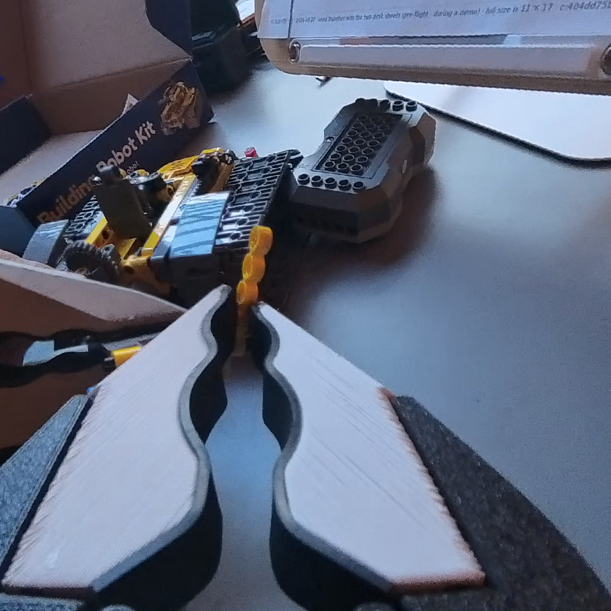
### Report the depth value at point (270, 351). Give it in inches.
4.5 inches

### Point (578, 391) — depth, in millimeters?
194 millimeters

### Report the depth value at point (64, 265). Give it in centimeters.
26.1 centimeters

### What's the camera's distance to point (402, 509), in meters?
0.074 meters

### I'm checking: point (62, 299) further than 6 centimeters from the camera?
Yes

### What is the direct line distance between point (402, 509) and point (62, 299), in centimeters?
11.4 centimeters

